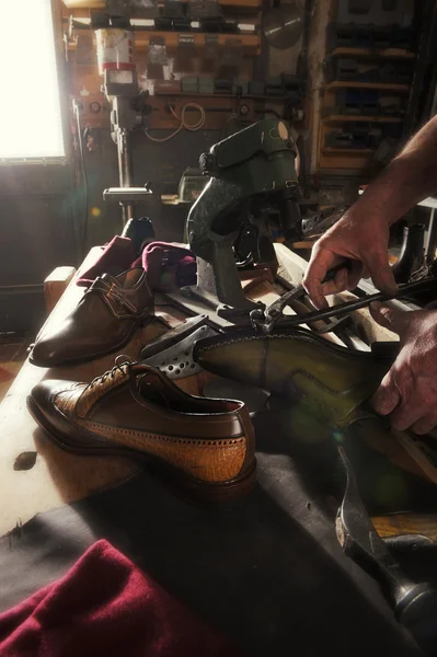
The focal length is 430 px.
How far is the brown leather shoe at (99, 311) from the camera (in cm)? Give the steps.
Edges: (142, 267), (47, 367)
True span across the line of sight ≈ 32.5 cm
Apparent span = sqrt((142 - 47)^2 + (367 - 267)^2) = 138 px
Depth = focal length * true span / apparent span = 430 * 32.5 / 138 = 101.3 cm
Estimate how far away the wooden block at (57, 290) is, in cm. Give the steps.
Edges: (74, 267), (47, 313)
True span across the line of sight ≈ 20.2 cm
Apparent span = sqrt((74 - 47)^2 + (313 - 267)^2) = 53 px
Depth = focal length * true span / apparent span = 430 * 20.2 / 53 = 163.9 cm
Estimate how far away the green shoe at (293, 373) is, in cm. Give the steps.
Edges: (194, 344), (373, 394)
True span across the line of sight ≈ 33.4 cm
Apparent span = sqrt((373 - 194)^2 + (394 - 344)^2) = 186 px
Depth = focal length * true span / apparent span = 430 * 33.4 / 186 = 77.2 cm
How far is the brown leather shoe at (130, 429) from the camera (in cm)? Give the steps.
Edges: (31, 390), (256, 466)
True span across the line of sight ≈ 36.8 cm
Apparent span = sqrt((256 - 31)^2 + (466 - 390)^2) = 237 px
Depth = focal length * true span / apparent span = 430 * 36.8 / 237 = 66.8 cm
